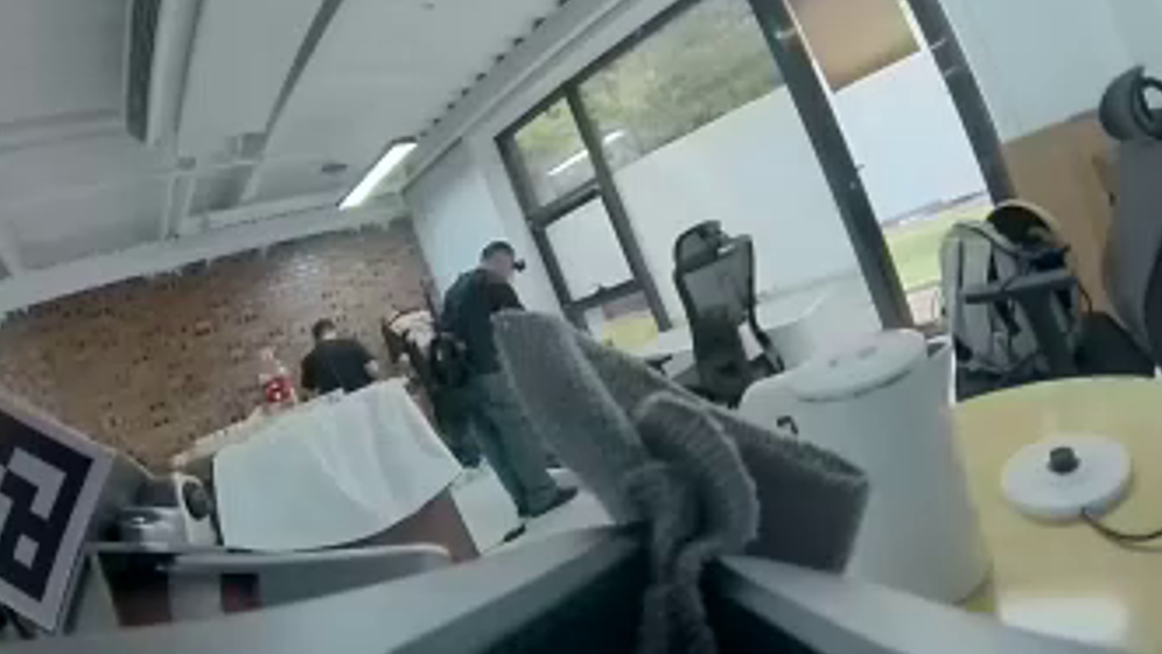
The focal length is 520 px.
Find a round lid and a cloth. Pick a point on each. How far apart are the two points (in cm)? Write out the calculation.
Round lid: pixel (880, 361), depth ≈ 41.6 cm
Cloth: pixel (708, 484), depth ≈ 9.8 cm
Difference in the image plane ≈ 17.5 cm
Depth difference = 41.6 - 9.8 = 31.8 cm
Distance = sqrt(difference in the image plane^2 + depth difference^2) = sqrt(17.5^2 + 31.8^2) = 36.3 cm
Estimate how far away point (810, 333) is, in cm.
245.9
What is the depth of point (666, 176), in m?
3.563
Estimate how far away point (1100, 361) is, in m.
1.022
